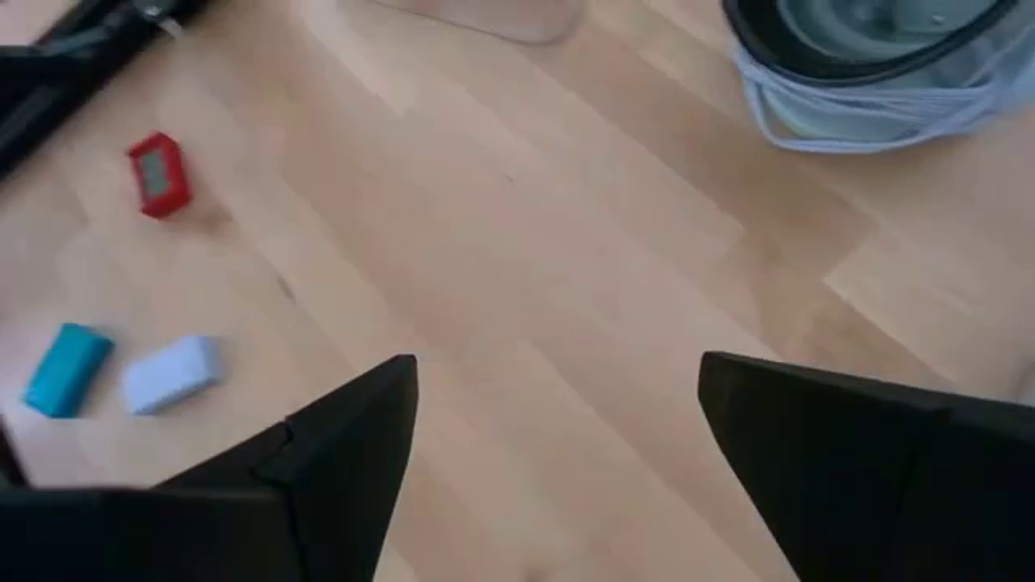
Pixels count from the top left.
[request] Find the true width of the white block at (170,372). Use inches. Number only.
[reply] 1.6
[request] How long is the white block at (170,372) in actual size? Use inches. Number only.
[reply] 2.7
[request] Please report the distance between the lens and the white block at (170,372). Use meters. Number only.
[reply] 0.354
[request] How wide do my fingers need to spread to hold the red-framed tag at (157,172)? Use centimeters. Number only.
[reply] 4.0
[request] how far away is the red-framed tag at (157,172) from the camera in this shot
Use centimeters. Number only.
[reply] 40.8
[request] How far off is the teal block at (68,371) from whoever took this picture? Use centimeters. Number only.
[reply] 37.2
